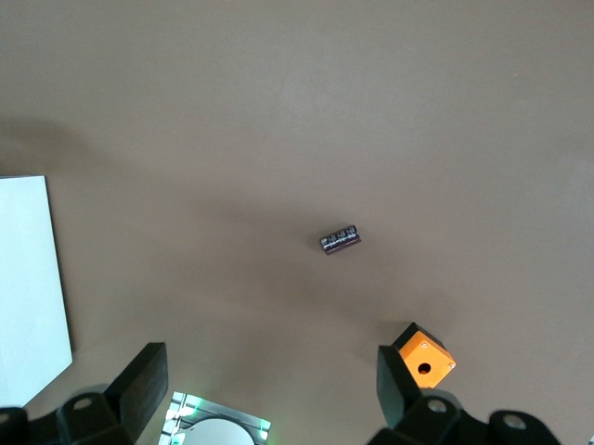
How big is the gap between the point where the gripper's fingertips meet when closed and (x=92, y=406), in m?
0.076

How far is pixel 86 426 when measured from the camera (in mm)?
98

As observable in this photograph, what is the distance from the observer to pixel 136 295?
64.8cm

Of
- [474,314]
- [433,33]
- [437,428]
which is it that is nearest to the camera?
[437,428]

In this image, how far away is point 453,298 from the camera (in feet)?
2.052

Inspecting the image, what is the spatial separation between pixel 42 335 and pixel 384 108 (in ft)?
2.209

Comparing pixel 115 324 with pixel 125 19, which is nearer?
pixel 125 19

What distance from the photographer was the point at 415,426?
3.92 inches

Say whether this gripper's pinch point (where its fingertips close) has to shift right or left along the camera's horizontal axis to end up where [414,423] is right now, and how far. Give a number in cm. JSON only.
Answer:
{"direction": "right", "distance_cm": 4.4}

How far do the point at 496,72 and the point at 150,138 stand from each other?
55.2 cm

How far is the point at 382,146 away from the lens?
1.881 feet

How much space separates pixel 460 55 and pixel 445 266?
0.337 metres

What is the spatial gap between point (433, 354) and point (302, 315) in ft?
0.753

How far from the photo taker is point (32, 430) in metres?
0.102

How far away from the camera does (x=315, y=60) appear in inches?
21.63

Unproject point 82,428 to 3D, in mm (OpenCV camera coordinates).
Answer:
(-59, 56, 97)

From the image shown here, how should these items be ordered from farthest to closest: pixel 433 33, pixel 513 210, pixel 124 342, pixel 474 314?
pixel 124 342 → pixel 474 314 → pixel 513 210 → pixel 433 33

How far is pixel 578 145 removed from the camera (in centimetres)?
56.1

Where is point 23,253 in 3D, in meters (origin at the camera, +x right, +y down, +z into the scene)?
(-0.430, 0.046, 0.555)

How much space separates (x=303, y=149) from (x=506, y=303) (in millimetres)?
443

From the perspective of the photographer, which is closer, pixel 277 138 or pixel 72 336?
pixel 277 138

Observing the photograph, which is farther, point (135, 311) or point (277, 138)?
point (135, 311)

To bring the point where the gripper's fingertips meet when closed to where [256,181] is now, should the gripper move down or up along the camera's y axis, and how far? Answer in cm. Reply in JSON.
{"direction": "up", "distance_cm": 13.0}

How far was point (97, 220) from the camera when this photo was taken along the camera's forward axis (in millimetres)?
620

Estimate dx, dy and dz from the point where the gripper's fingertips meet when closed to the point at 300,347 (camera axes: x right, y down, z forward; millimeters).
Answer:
(12, 166, 494)

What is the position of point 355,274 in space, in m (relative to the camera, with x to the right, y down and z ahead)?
(0.098, 0.088, 0.622)

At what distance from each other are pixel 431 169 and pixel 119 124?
0.512 m
